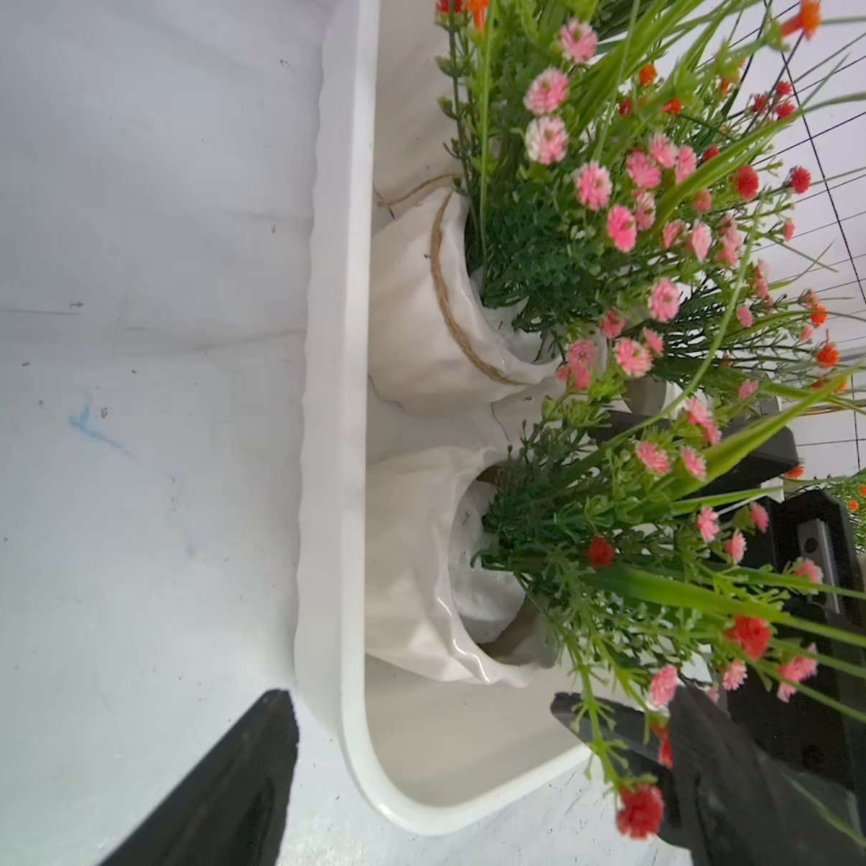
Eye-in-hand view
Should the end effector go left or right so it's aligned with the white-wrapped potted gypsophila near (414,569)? For the white-wrapped potted gypsophila near (414,569), it's left.
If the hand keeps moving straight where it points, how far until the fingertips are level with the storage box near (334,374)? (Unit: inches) Roughly 3.3 inches.
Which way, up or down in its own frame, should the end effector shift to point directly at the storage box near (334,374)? In the gripper's frame, pointing straight at the storage box near (334,374) requires the gripper to move up.
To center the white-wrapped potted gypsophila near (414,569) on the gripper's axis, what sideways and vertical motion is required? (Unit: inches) It's 0.8 inches to the left and 0.9 inches down.
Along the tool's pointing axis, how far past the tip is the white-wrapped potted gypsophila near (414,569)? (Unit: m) 0.064 metres ahead.
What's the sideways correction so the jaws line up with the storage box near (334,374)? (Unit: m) About 0.044 metres to the left.
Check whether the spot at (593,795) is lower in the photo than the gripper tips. Yes.
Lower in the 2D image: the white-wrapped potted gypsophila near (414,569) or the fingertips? In the 2D image, the fingertips appear lower than the white-wrapped potted gypsophila near (414,569).
